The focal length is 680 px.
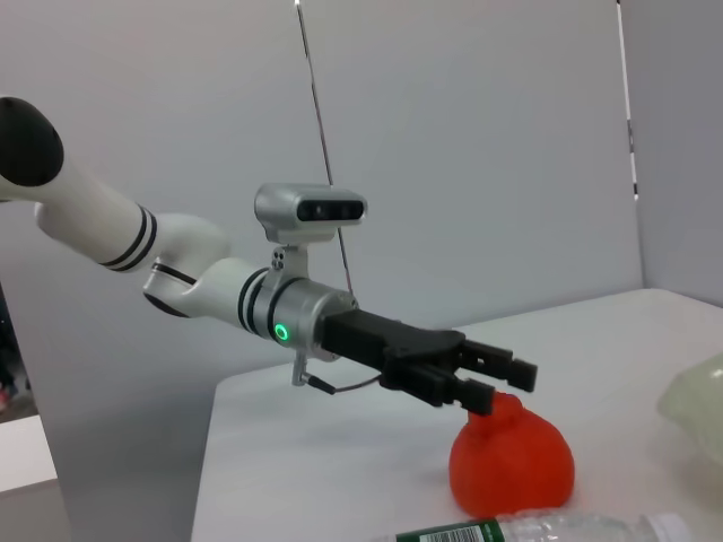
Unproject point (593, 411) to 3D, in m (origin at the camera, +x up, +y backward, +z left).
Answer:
(-0.121, -0.600, -0.195)

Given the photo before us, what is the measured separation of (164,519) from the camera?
0.895m

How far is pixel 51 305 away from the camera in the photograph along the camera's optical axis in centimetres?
82.3

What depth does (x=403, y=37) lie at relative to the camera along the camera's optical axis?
2.765ft

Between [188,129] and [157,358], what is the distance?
285 mm

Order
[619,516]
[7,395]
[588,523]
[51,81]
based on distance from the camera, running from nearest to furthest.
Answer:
[588,523] → [619,516] → [51,81] → [7,395]

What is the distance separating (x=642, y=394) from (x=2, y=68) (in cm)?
75.2

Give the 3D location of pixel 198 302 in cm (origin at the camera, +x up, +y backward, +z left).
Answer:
(-2.6, -60.0, 15.0)

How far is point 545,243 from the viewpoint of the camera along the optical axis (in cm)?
92.7

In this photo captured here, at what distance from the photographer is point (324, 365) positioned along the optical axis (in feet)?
2.767

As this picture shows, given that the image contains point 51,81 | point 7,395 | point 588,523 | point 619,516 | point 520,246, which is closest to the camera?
point 588,523

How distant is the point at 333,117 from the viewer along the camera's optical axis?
84.6 cm

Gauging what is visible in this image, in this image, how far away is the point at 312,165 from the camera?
0.853 m

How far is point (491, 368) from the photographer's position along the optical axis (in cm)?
51.3

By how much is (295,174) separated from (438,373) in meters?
0.445

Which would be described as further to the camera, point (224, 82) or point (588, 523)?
point (224, 82)

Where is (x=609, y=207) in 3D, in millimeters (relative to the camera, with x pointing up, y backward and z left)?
(89, -936, -326)

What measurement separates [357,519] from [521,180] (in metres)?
0.553

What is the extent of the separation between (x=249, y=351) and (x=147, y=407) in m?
0.142

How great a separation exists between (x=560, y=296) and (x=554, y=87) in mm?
278

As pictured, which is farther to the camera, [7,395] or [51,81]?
[7,395]

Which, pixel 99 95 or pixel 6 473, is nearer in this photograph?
pixel 99 95

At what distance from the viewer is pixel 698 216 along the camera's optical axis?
0.828 m
